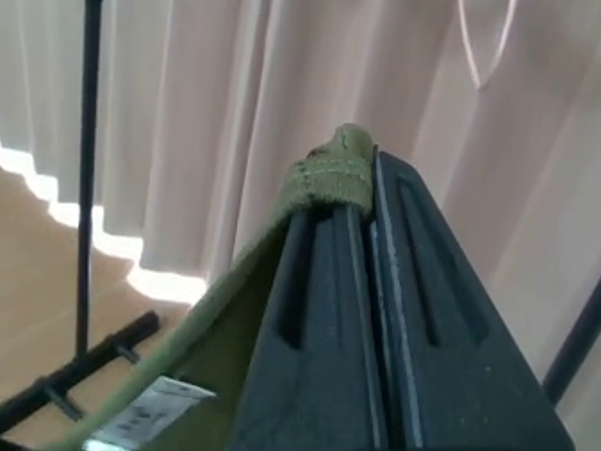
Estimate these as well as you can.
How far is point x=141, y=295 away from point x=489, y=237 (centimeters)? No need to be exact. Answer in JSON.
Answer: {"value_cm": 81}
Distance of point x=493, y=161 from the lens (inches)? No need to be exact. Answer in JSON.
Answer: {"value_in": 32}
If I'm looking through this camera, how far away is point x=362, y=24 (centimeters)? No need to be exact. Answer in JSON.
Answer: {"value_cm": 81}
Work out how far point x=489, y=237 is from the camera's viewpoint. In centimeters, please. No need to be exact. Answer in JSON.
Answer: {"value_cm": 87}
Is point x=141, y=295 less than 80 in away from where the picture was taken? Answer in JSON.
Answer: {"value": true}
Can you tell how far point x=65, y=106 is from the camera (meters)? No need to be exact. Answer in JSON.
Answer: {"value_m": 1.25}
